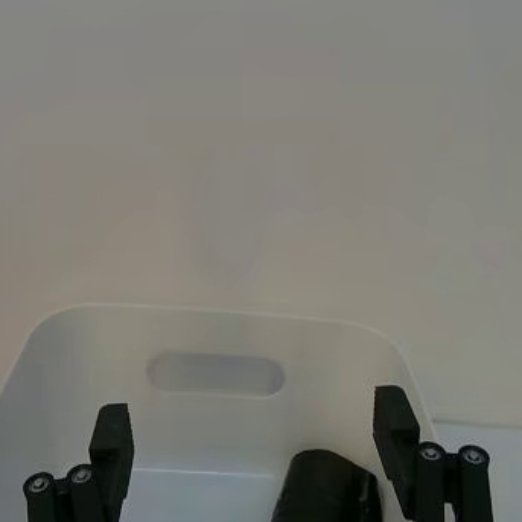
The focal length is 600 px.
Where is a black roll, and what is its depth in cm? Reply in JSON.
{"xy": [326, 496], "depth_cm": 32.0}
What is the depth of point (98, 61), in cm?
30.4
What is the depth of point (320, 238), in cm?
35.5
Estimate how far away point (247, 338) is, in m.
0.333
